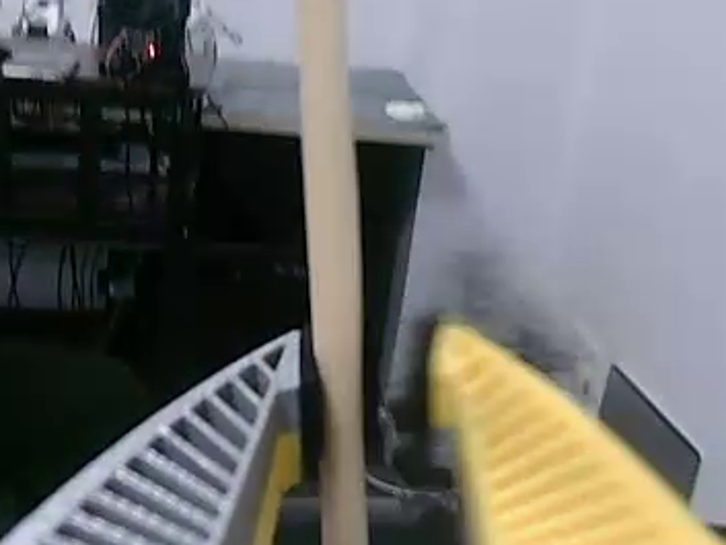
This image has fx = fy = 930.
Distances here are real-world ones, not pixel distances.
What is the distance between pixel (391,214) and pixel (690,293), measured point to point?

Estimated: 2.1 feet.

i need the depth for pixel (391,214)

Approximately 5.9 feet.

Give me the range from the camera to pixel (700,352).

4.3 feet.

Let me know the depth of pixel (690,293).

Its depth is about 4.4 feet.

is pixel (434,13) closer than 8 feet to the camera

Yes

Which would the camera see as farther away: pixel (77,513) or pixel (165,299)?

Pixel (165,299) is farther.

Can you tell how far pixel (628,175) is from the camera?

Pixel (628,175) sits about 5.0 feet away.

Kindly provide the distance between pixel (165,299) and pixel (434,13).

Estimated: 2.4 feet.

